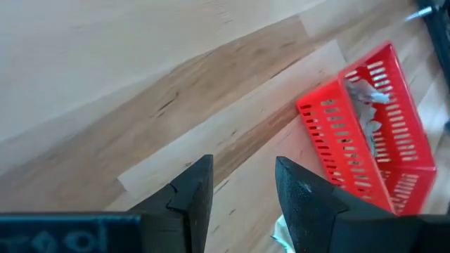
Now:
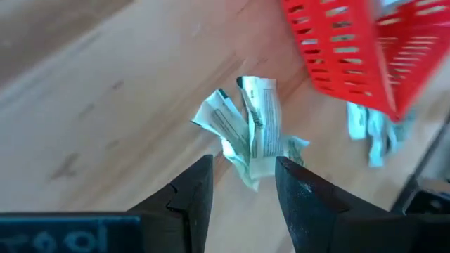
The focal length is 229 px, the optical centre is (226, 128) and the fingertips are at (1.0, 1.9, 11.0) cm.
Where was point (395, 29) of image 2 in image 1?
[388, 165]
